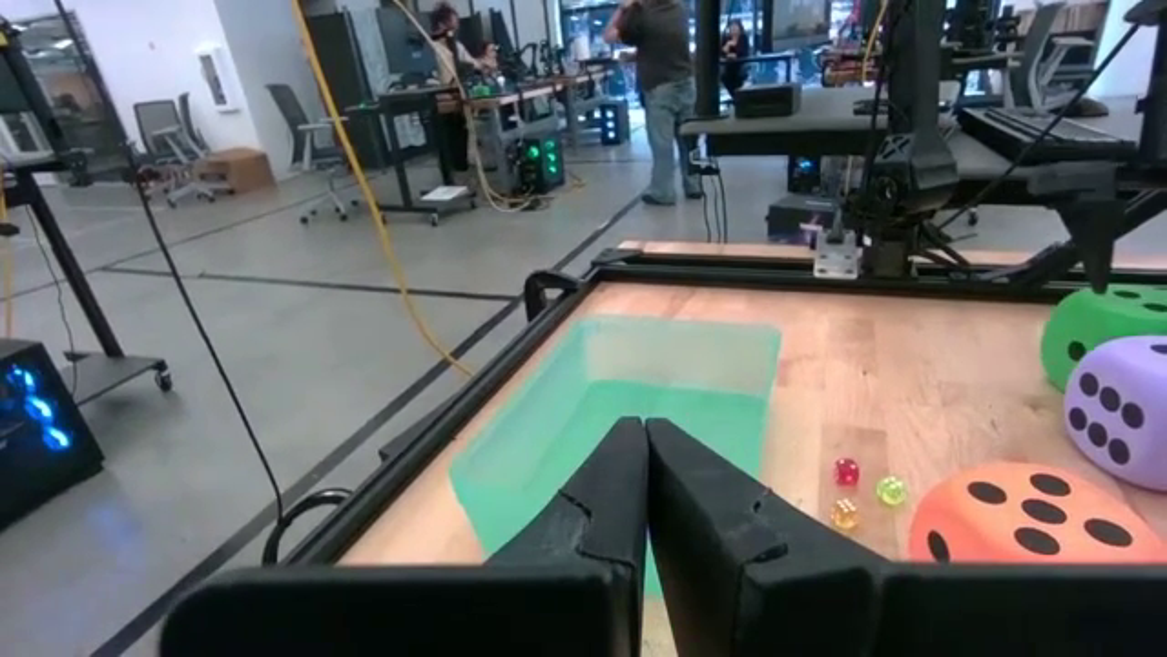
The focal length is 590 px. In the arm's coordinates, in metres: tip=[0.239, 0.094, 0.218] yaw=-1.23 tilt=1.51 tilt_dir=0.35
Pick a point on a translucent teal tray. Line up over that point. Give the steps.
Translucent teal tray: pixel (686, 373)
Going straight down, the gripper lands: below the picture
Gap right in the picture ≈ 0.059 m
Gap up in the picture ≈ 0.396 m
Picture right, in the arm's axes = (cos(yaw), sin(yaw)) = (cos(-1.23), sin(-1.23)) = (0.334, -0.942)
Picture up, in the arm's axes = (-sin(yaw), cos(yaw)) = (0.942, 0.334)
Move = gap right · picture right + gap up · picture up = 0.059 · (0.334, -0.942) + 0.396 · (0.942, 0.334) = (0.393, 0.077) m
Goal = tip + move = (0.239, 0.094) + (0.393, 0.077) = (0.632, 0.171) m
Length of the move = √(0.393² + 0.077²) = 0.400 m
Lined up before the move (within 0.02 m)? 0.400 ≥ 0.02, so no
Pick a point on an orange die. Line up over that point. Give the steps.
Orange die: pixel (1011, 511)
Going straight down, the gripper lands: below the picture
Gap right in the picture ≈ 0.176 m
Gap up in the picture ≈ 0.129 m
Picture right, in the arm's axes = (cos(yaw), sin(yaw)) = (cos(-1.23), sin(-1.23)) = (0.334, -0.942)
Picture up, in the arm's axes = (-sin(yaw), cos(yaw)) = (0.942, 0.334)
Move = gap right · picture right + gap up · picture up = 0.176 · (0.334, -0.942) + 0.129 · (0.942, 0.334) = (0.180, -0.123) m
Goal = tip + move = (0.239, 0.094) + (0.180, -0.123) = (0.419, -0.029) m
Length of the move = √(0.180² + (-0.123)²) = 0.218 m
Lined up before the move (within 0.02 m)? 0.218 ≥ 0.02, so no
